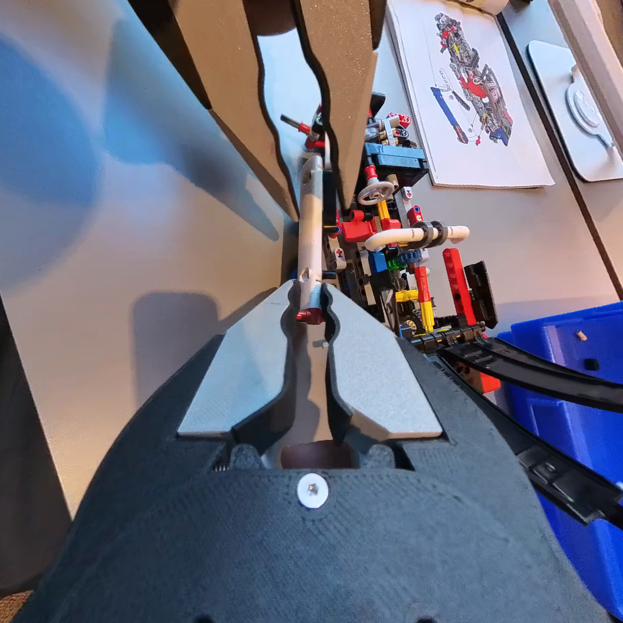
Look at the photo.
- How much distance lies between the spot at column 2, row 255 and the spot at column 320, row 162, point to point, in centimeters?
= 18.2
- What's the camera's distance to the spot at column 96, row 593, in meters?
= 0.038
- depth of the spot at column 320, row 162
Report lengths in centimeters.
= 16.0
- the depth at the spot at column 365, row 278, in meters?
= 0.187
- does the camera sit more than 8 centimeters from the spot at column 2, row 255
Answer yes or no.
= yes
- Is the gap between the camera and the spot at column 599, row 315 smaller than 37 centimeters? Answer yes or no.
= yes
